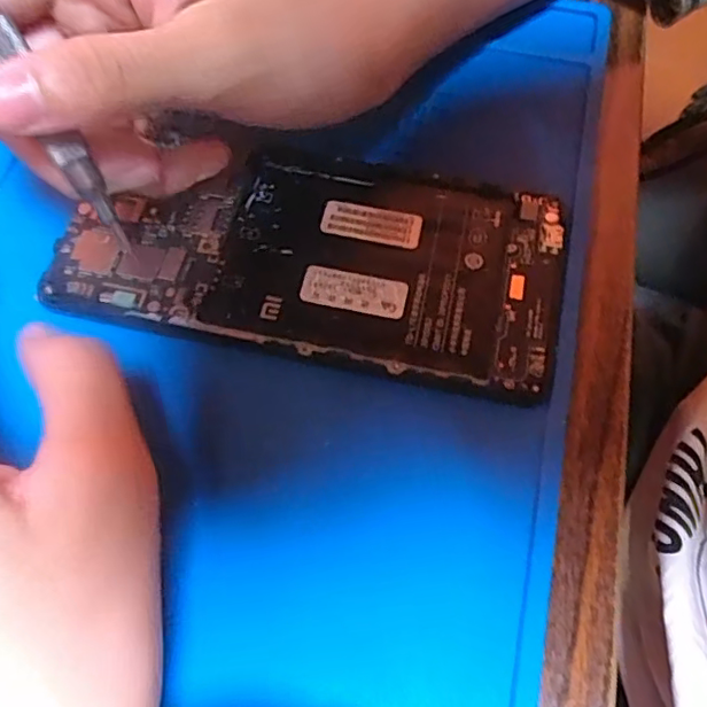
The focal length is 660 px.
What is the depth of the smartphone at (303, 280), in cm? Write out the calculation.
Edges: (68, 224), (560, 323)
Actual size across the view ≈ 15.1 cm
Size in pixels = √((560 - 68)² + (323 - 224)²) = 502 px
Distance = focal length · actual size / size in pixels = 660 · 15.1 / 502 = 19.9 cm
